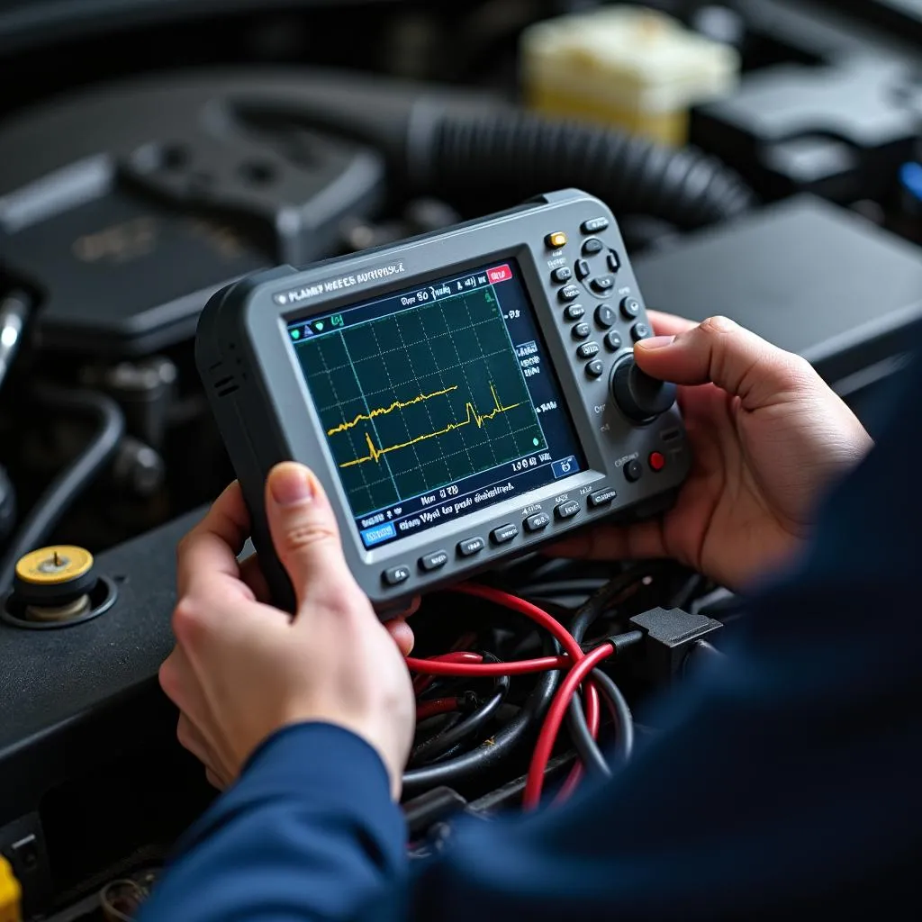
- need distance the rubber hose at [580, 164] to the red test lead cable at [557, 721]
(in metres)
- Roughly 0.705 metres.
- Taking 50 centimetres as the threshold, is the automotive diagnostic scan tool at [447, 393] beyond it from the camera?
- Yes.
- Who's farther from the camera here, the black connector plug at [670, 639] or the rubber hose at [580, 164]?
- I'd go with the rubber hose.
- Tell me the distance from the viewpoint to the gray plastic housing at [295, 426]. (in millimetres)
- Somewhere near 1015 millimetres.
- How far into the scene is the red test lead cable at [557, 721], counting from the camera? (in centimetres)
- About 100.6 centimetres from the camera.
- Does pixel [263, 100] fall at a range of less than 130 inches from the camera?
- Yes.
